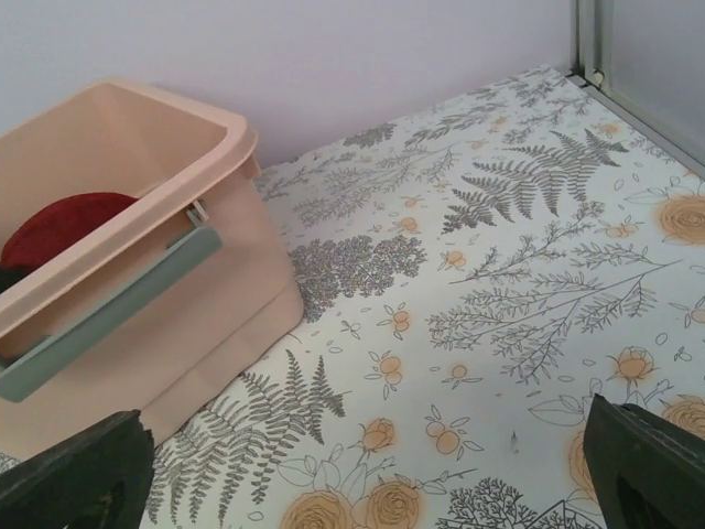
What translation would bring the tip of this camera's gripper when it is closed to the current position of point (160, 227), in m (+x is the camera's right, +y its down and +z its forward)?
(-0.095, -0.052, 0.129)

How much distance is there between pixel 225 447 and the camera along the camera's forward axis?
0.285 metres

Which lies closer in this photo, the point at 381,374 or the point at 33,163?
the point at 381,374

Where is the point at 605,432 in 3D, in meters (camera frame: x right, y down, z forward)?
(0.052, 0.034, 0.094)

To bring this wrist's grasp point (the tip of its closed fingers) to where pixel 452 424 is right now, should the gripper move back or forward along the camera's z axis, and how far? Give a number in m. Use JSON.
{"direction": "forward", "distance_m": 0.153}

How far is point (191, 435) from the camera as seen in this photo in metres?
0.300

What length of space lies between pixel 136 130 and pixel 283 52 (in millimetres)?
154

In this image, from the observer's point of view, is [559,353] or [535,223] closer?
[559,353]

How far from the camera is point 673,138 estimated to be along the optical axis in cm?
35.9

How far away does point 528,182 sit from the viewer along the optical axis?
365 mm

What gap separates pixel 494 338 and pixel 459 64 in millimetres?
327

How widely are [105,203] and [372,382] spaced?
27.2cm

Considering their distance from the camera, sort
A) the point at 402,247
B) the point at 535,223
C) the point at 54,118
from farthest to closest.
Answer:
the point at 54,118 > the point at 402,247 > the point at 535,223

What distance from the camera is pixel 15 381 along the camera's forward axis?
19.4 centimetres

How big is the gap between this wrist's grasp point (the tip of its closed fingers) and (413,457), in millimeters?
163

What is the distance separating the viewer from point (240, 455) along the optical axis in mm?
278

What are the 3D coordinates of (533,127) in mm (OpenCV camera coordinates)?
(161, -122, 415)

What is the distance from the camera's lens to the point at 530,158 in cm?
38.5

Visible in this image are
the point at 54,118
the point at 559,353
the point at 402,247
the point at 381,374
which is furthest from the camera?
the point at 54,118

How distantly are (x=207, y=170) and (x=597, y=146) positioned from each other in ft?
0.997

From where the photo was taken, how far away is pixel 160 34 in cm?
42.7

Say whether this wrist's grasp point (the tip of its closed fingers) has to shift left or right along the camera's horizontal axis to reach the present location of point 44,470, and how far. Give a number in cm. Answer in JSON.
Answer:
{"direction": "left", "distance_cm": 5.0}

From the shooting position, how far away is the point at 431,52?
0.473 m

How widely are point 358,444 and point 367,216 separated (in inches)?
7.89

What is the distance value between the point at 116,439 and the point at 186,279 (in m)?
0.172

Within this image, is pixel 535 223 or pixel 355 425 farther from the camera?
pixel 535 223

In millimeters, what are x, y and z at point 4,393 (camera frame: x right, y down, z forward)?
(-139, 52, 192)
